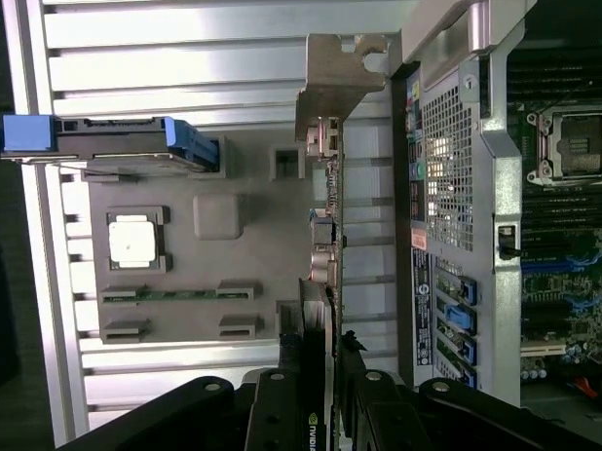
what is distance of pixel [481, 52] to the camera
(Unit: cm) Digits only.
22.5
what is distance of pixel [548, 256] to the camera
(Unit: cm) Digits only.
37.4
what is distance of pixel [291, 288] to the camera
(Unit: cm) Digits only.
38.5
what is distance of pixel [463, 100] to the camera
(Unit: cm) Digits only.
23.0
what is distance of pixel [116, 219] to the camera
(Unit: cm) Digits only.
36.2
